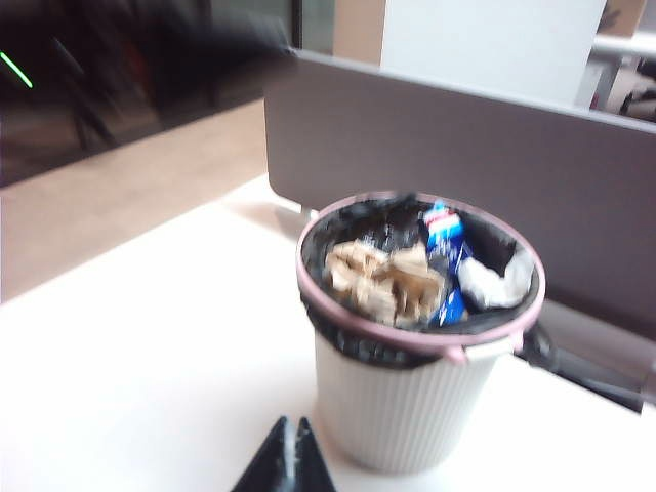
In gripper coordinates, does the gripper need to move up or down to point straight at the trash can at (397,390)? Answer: Go down.
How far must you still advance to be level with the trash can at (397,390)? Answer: The trash can at (397,390) is 0.239m ahead.
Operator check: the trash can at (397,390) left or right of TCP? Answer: Looks like right.
